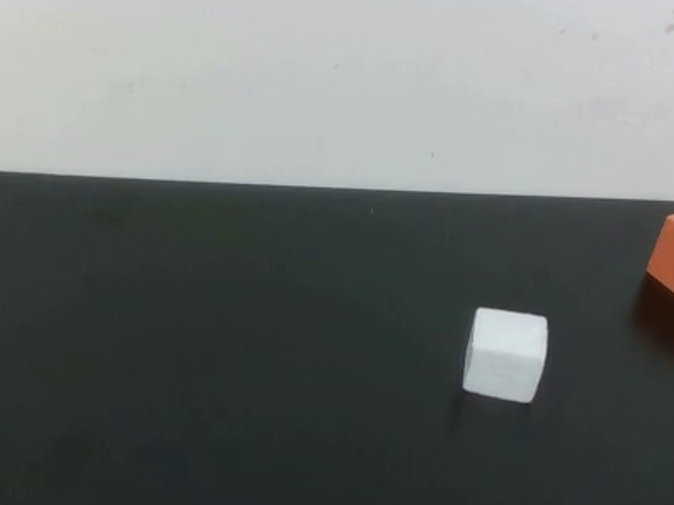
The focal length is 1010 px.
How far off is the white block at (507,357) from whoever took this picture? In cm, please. 46.3
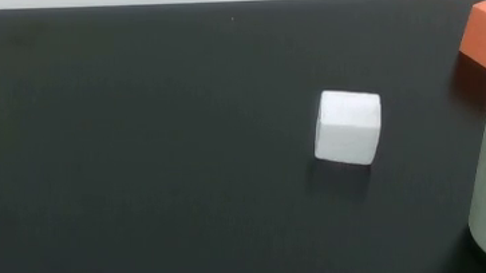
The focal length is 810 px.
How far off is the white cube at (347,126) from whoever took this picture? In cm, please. 46.0
